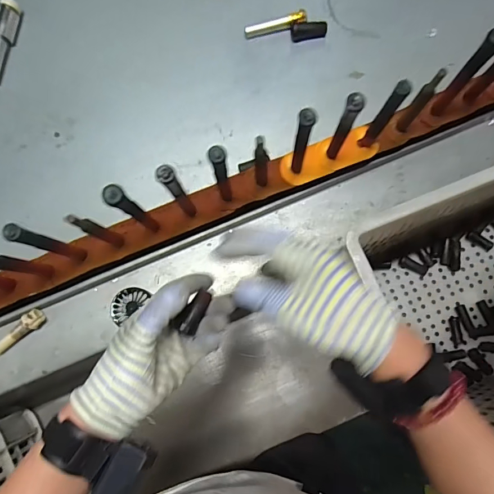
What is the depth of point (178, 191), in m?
0.452
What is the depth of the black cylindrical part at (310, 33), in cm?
54.9
